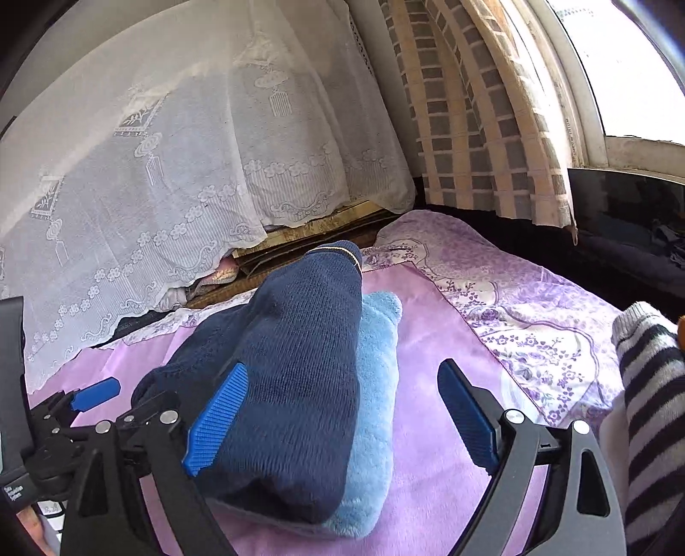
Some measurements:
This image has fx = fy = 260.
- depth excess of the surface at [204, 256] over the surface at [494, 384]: 40.6 cm
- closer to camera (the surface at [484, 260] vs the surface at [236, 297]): the surface at [484, 260]
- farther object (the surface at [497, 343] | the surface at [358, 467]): the surface at [497, 343]
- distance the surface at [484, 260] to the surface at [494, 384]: 27.7 cm
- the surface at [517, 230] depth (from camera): 43.0 cm
